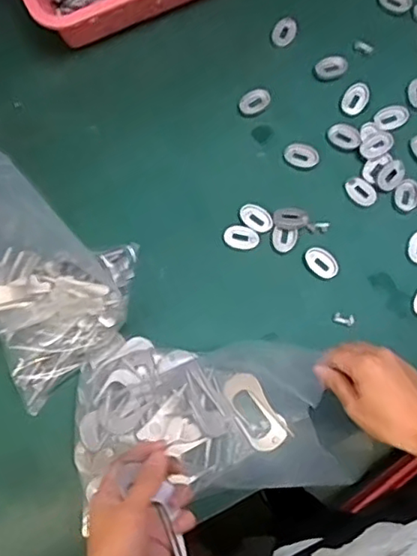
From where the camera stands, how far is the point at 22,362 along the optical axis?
23.57 inches

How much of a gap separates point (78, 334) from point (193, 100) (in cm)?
32.9

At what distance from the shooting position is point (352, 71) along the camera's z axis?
0.75 m

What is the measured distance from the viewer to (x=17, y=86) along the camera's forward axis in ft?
2.47

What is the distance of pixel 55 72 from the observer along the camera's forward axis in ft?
2.52

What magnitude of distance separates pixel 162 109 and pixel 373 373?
17.06 inches

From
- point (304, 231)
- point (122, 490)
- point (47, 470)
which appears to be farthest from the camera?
point (304, 231)

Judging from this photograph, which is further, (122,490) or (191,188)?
(191,188)

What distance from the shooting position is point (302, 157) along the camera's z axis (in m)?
0.71

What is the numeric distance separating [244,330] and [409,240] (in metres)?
0.21

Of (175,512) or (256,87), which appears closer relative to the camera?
(175,512)

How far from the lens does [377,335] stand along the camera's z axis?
638 mm

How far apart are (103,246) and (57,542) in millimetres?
318

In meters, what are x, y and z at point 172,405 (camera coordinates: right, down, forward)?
(-0.036, 0.128, 0.579)

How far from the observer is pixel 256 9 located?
785 mm

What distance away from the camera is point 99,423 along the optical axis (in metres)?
0.56

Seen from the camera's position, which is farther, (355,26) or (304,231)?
(355,26)

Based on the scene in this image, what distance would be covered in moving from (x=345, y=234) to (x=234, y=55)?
0.884 ft

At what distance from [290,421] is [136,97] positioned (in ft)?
1.42

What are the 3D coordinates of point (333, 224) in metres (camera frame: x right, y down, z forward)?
(0.138, -0.057, 0.677)

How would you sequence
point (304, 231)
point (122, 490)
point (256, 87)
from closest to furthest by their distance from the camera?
point (122, 490)
point (304, 231)
point (256, 87)

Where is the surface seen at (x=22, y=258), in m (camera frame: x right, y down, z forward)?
(-0.196, -0.019, 0.620)

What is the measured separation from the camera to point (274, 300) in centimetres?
64.9
